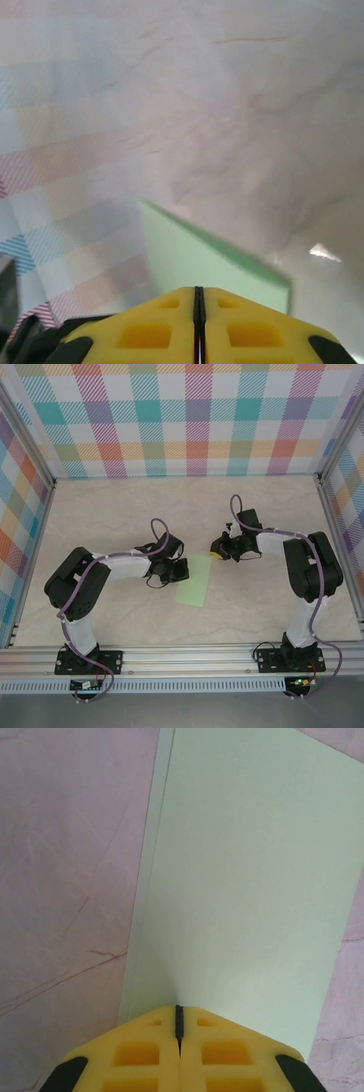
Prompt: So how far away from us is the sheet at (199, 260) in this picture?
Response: 14.2 centimeters

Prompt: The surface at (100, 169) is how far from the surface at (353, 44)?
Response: 16.1 centimeters

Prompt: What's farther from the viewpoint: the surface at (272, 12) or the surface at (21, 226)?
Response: the surface at (21, 226)

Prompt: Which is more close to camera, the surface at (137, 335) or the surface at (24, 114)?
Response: the surface at (137, 335)

